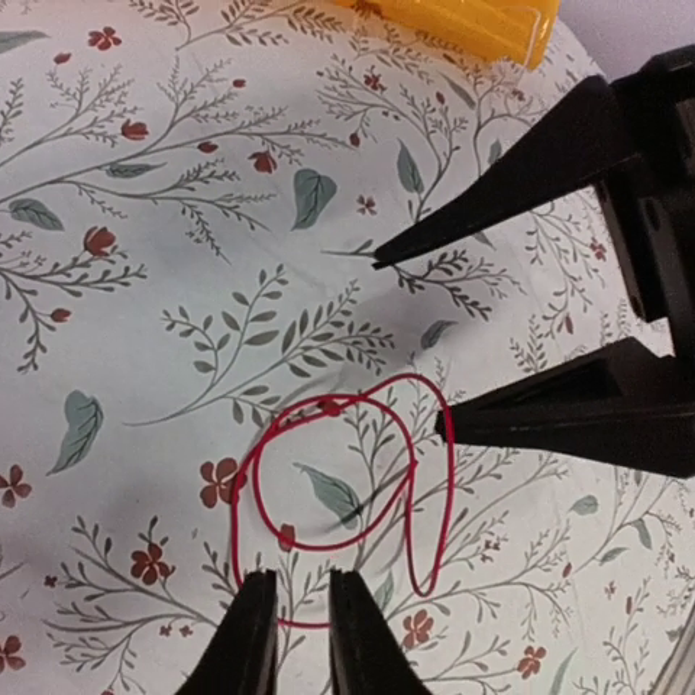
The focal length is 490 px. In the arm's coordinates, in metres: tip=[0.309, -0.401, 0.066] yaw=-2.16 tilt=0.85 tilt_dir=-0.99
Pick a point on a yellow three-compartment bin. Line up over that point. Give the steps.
Yellow three-compartment bin: pixel (495, 29)
Where the gripper would land: (226, 557)
Offset right in the picture ≈ 0.145 m
Offset up in the picture ≈ 0.289 m
Picture right, in the arm's axes = (cos(yaw), sin(yaw)) = (cos(-2.16), sin(-2.16)) = (-0.556, -0.831)
Picture up, in the arm's axes = (-sin(yaw), cos(yaw)) = (0.831, -0.556)
Move = offset right * picture right + offset up * picture up = 0.145 * (-0.556, -0.831) + 0.289 * (0.831, -0.556) = (0.160, -0.281) m
New position = tip + move = (0.309, -0.401) + (0.160, -0.281) = (0.469, -0.682) m
Length of the move = sqrt(0.160^2 + (-0.281)^2) = 0.323 m
Lined up already (within 0.02 m)? 0.323 >= 0.02, so no
